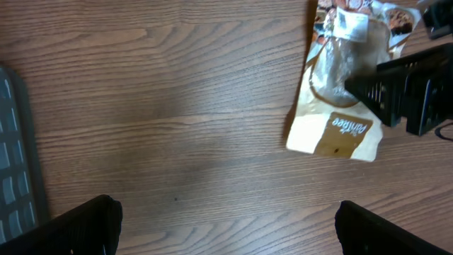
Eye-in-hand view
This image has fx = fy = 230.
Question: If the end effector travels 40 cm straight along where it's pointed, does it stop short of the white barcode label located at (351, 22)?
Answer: no

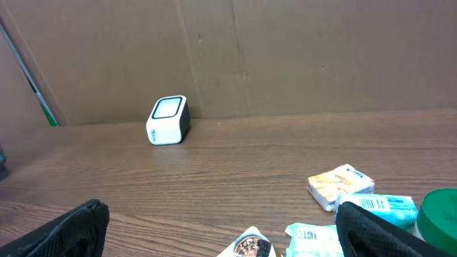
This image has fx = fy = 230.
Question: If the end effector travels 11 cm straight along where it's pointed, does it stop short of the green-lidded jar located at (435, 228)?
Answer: no

